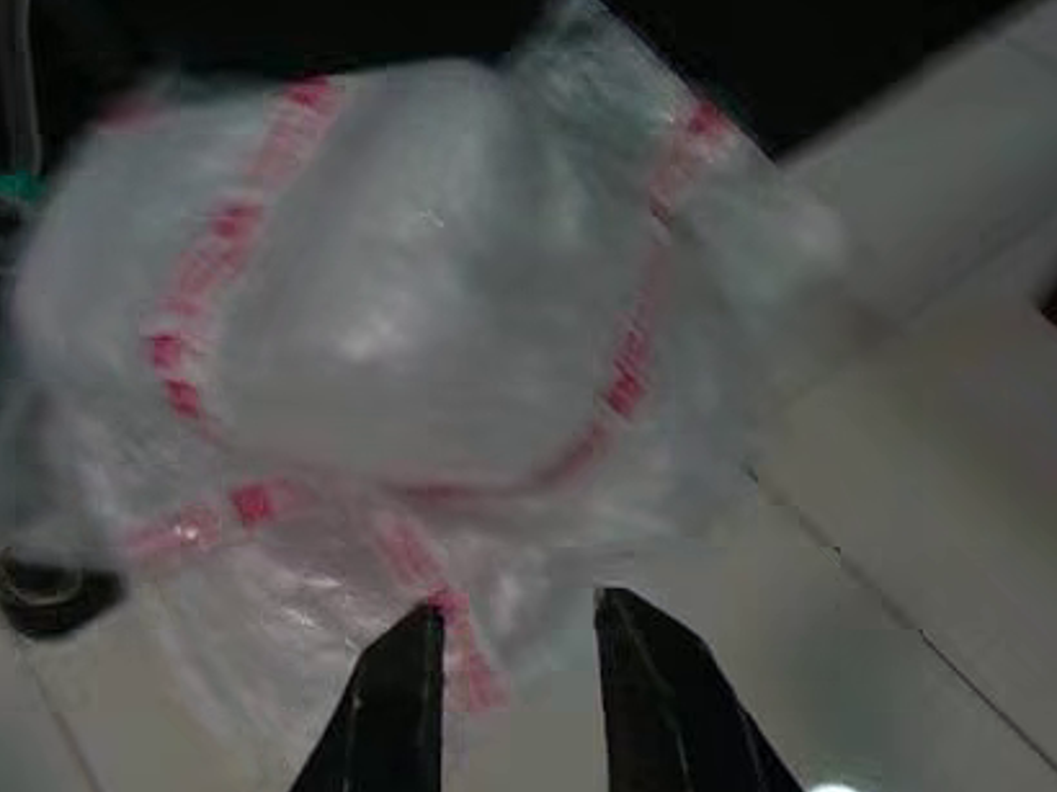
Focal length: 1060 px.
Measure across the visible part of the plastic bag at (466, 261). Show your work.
Actual size ≈ 63.6 cm
Edges: (131, 572), (671, 73)
Apparent size = √((671 − 131)² + (572 − 73)²) = 735 px
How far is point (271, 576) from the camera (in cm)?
79.0
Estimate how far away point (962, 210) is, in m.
0.951
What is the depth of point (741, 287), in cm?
88.7
